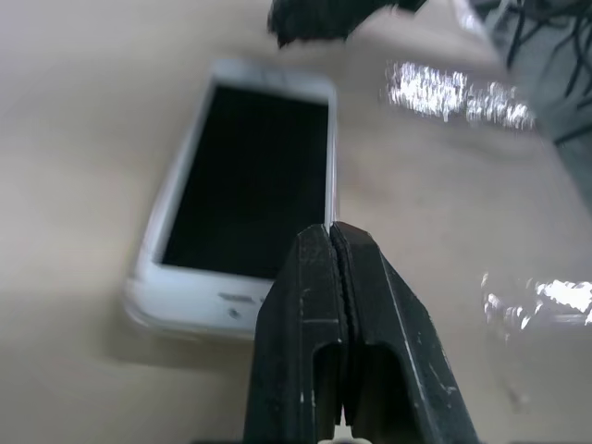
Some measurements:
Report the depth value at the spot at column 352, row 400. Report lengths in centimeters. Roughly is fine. 6 centimeters
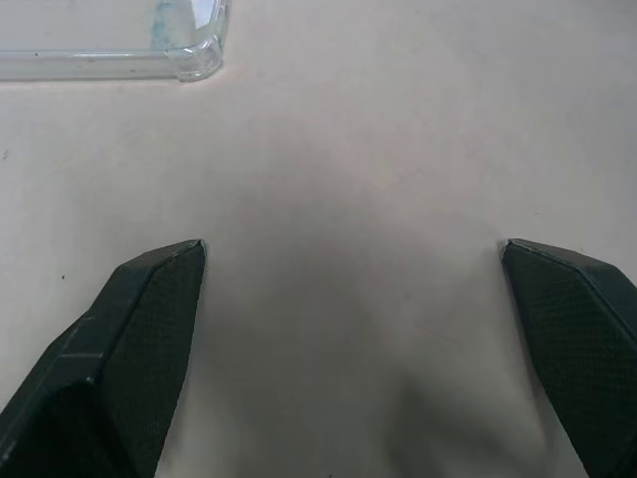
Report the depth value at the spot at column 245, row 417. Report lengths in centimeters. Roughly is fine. 9 centimeters
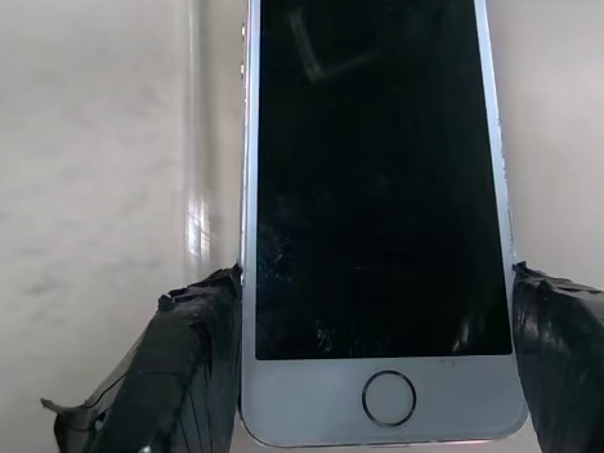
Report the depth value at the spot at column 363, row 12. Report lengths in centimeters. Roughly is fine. 11 centimeters
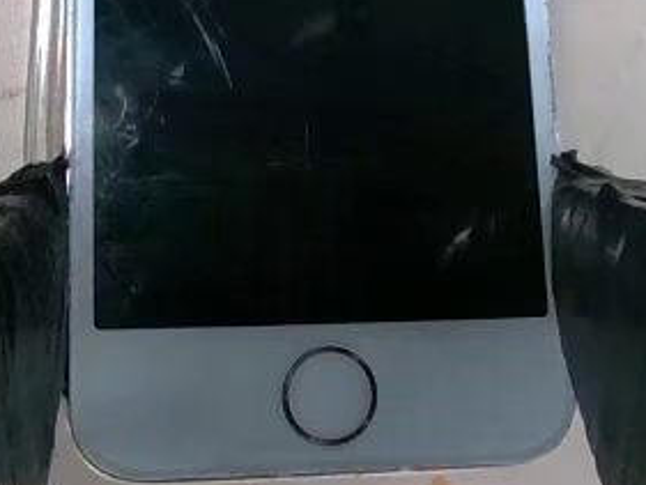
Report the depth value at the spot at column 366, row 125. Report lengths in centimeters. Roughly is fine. 10 centimeters
